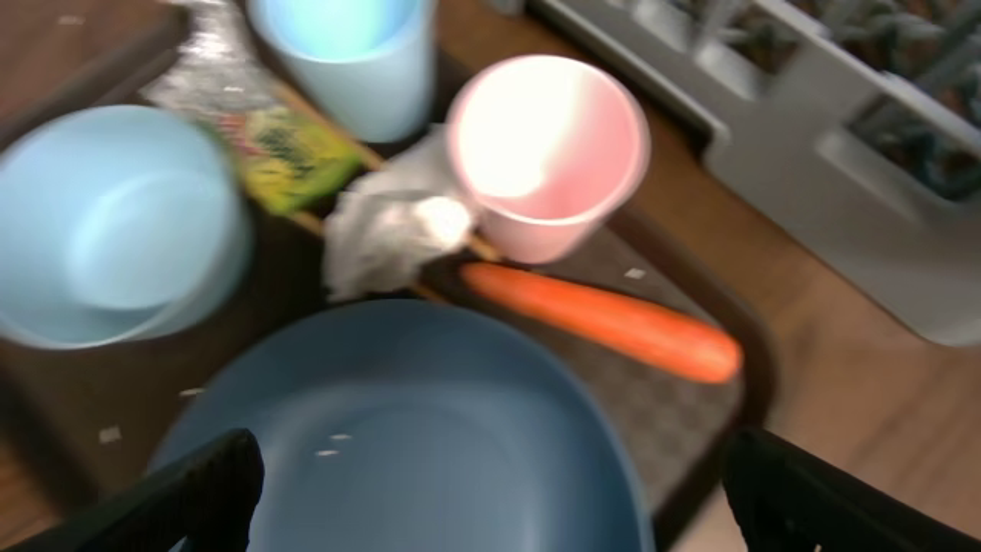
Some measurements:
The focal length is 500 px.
(1) Please state the horizontal and vertical adjustment that aligns the gripper's axis with the pink cup @ (x=549, y=137). (in inches) Roughly is fine. Write numbers in words.
Solution: right one inch and up one inch
(2) Which side would I find the carrot @ (x=649, y=331) on relative to my fingers, left or right?
Solution: right
(3) Robot self-check: advance 10 inches in gripper direction; still short of the pink cup @ (x=549, y=137)?
Solution: no
(4) With 4 inches more along my pointing direction, would I still be short of the carrot @ (x=649, y=331)?
Solution: yes
